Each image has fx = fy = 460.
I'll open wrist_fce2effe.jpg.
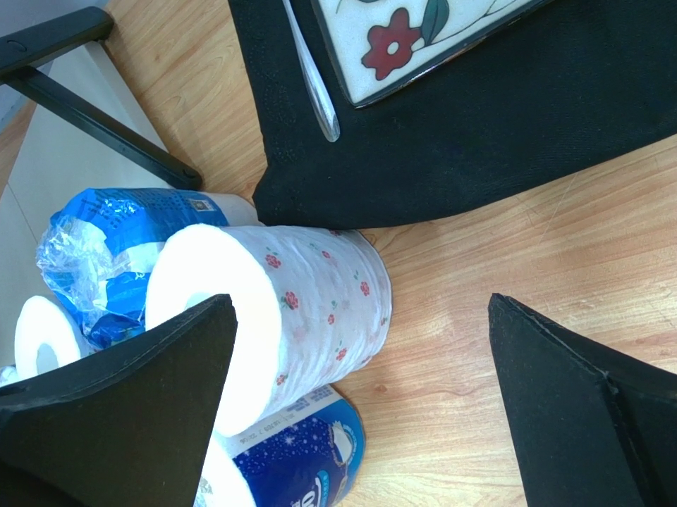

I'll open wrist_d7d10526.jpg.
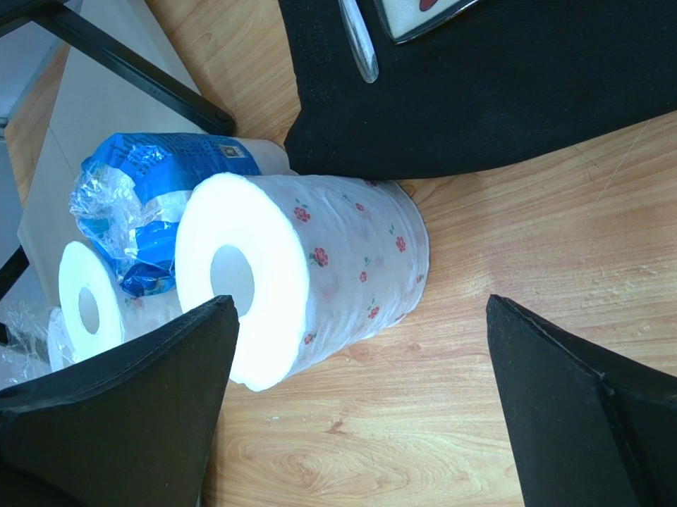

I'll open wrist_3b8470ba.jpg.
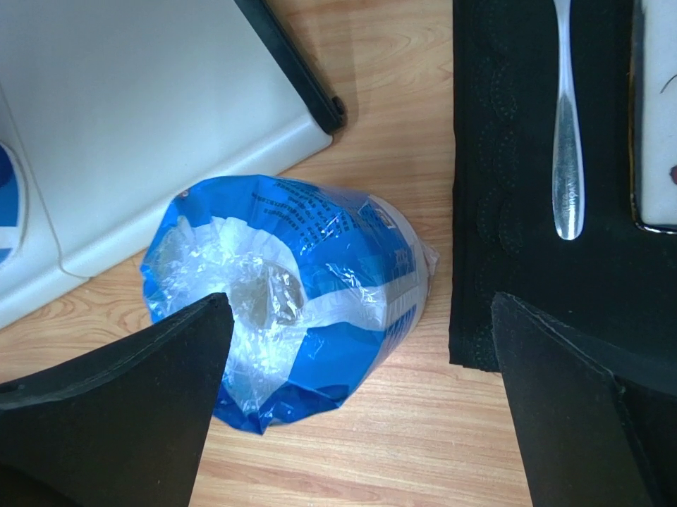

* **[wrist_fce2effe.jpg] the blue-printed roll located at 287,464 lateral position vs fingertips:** left 4.1 cm
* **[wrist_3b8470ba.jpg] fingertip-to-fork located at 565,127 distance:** 16.5 cm
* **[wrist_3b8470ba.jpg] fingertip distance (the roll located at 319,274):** 3.6 cm
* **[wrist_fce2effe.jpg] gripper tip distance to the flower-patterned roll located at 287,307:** 7.9 cm
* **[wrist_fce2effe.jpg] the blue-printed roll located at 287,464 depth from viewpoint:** 25.6 cm
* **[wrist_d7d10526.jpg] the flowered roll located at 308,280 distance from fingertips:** 5.8 cm
